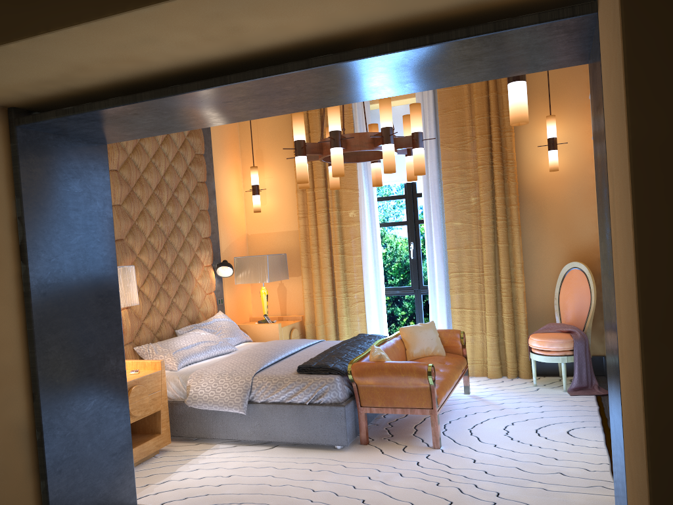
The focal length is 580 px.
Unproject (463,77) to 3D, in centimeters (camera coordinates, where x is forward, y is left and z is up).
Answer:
(241, -53, 77)

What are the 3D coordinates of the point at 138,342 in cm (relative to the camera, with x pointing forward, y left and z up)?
(506, 172, -68)

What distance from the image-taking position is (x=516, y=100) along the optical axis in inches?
110

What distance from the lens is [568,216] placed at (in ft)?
19.0

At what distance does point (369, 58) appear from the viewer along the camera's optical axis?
2.06m

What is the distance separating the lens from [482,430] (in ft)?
14.3

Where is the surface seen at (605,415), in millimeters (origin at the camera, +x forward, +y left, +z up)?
(4534, -2094, -1170)

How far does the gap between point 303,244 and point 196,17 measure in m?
4.83

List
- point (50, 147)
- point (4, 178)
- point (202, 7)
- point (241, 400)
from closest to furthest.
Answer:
1. point (202, 7)
2. point (4, 178)
3. point (50, 147)
4. point (241, 400)

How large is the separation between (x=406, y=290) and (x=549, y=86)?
8.53ft

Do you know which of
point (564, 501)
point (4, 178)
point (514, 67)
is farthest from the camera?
point (564, 501)

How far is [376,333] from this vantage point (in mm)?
6418

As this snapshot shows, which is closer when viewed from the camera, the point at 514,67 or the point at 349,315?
the point at 514,67

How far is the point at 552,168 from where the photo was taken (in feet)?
18.4

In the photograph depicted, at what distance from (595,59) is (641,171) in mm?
896

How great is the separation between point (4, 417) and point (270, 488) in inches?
63.7

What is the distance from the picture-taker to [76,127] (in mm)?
2766

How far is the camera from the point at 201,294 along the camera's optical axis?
596cm

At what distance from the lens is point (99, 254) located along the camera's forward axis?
311 centimetres

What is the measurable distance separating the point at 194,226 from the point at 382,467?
328cm

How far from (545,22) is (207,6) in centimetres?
106

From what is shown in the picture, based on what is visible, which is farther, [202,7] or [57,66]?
[57,66]
